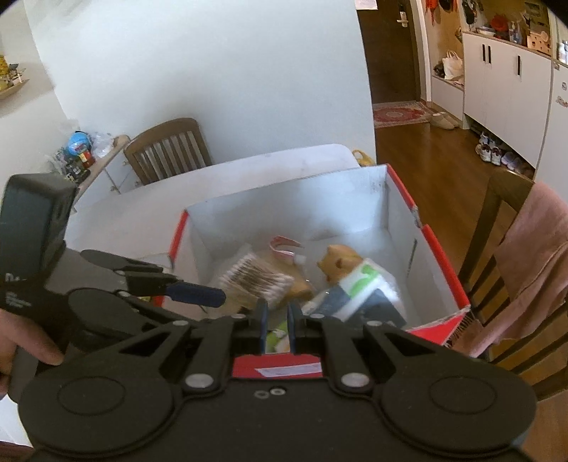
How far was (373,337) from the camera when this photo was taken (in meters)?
0.076

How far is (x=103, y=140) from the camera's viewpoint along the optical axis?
3.318 ft

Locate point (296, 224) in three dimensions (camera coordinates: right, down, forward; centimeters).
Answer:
(1.7, -1.9, 34.2)

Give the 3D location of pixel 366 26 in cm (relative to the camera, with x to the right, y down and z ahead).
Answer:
(77.7, -199.3, 176.4)

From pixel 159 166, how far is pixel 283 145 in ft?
2.024

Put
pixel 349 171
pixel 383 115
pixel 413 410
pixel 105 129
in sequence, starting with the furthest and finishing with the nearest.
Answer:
pixel 383 115, pixel 105 129, pixel 349 171, pixel 413 410

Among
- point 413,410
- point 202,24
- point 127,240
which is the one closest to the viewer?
point 413,410

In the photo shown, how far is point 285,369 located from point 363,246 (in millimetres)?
208

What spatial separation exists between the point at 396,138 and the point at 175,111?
1.620 meters

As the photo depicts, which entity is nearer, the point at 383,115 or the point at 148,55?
the point at 148,55

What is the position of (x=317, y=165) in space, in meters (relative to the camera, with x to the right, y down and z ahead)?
(0.069, -0.149, 0.513)

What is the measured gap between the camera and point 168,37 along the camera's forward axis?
2.514ft

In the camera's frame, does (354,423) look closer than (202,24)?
Yes

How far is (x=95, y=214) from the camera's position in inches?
24.66

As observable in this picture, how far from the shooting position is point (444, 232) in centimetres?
113.9

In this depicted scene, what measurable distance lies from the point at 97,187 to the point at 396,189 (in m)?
1.157

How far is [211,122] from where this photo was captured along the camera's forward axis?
1.082m

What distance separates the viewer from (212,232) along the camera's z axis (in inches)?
13.19

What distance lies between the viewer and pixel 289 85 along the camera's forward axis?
1010 mm

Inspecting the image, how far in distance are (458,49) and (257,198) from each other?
244.7cm

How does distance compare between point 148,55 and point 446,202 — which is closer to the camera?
point 148,55

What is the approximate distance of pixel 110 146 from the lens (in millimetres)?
1029

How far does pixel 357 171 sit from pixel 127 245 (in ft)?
1.520
